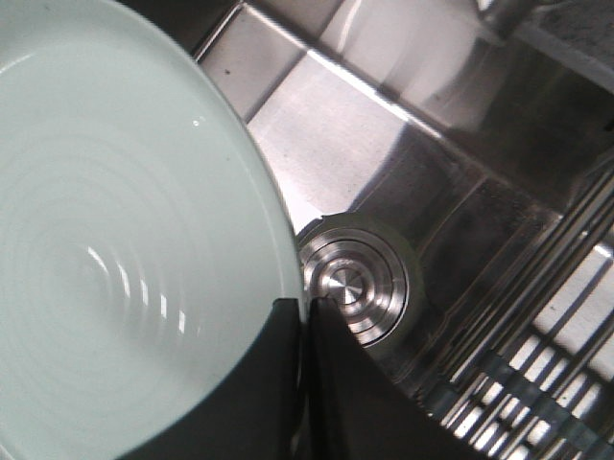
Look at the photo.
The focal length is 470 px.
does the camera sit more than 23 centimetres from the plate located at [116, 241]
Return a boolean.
false
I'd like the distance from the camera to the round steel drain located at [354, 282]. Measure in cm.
44.3 centimetres
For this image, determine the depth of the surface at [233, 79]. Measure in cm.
49.7 centimetres
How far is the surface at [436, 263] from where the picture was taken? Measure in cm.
42.7 centimetres
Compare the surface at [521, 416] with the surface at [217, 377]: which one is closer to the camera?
the surface at [217, 377]
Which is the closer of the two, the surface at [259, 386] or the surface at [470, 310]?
the surface at [259, 386]
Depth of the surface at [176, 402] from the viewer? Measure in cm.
14.5 centimetres
